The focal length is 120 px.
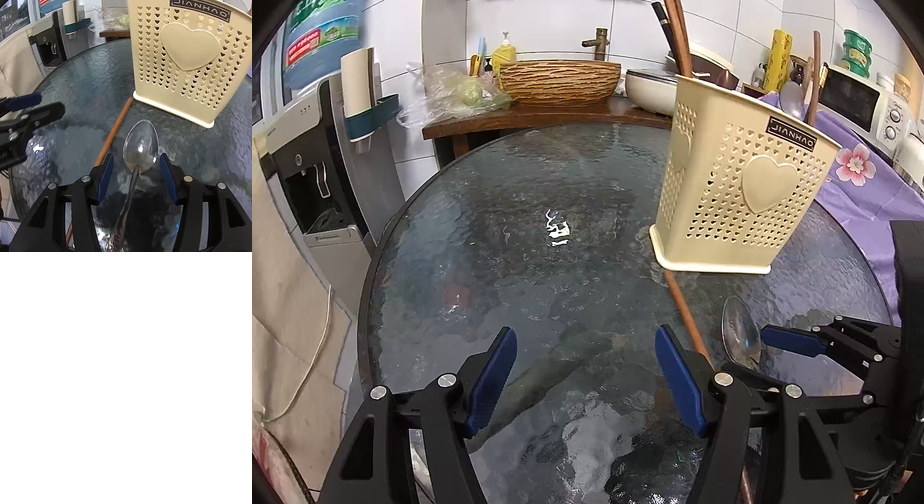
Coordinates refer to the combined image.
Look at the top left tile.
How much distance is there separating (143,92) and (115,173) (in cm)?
11.6

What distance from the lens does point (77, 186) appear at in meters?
0.069

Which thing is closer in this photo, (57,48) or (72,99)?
(72,99)

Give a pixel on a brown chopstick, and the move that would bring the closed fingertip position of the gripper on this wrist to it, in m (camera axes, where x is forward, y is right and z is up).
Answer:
(115, 132), offset (0.018, -0.025, 0.028)

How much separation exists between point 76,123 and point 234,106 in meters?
0.294

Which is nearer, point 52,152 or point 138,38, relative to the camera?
point 138,38

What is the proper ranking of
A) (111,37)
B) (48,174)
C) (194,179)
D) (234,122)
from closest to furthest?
1. (194,179)
2. (48,174)
3. (234,122)
4. (111,37)

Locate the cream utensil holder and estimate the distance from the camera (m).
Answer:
(190, 64), 0.095 m

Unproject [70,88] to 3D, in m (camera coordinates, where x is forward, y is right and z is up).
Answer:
(0.219, -0.116, 0.076)

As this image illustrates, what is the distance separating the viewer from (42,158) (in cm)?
13.5

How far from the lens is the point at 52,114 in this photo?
0.318 feet

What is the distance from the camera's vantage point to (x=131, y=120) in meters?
0.160

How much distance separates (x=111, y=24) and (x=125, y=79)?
0.669 metres

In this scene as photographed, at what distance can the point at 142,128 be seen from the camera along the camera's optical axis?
122 mm

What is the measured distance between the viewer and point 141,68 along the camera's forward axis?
13.5 cm

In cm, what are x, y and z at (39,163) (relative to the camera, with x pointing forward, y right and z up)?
(13.1, -12.5, -5.2)

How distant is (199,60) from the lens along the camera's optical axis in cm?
8.6

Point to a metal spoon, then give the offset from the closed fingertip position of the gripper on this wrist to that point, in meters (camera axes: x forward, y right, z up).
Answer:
(141,143), offset (-0.015, 0.002, 0.019)

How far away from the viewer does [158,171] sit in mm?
118

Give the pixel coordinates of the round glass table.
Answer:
[89, 81]

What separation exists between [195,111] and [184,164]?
0.071 metres
